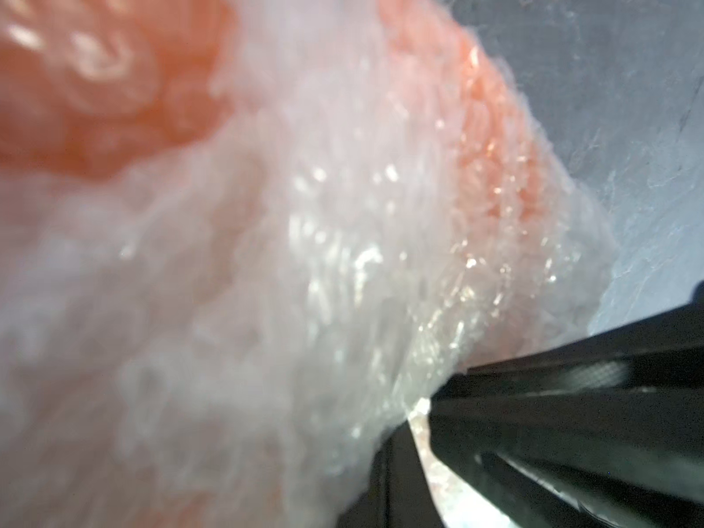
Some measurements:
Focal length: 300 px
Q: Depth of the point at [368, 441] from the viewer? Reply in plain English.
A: Approximately 69 millimetres.
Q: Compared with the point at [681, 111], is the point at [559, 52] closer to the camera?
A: Yes.
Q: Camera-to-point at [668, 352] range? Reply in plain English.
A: Maybe 56 millimetres.
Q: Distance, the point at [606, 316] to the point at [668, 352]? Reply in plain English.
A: Straight line: 195 millimetres.
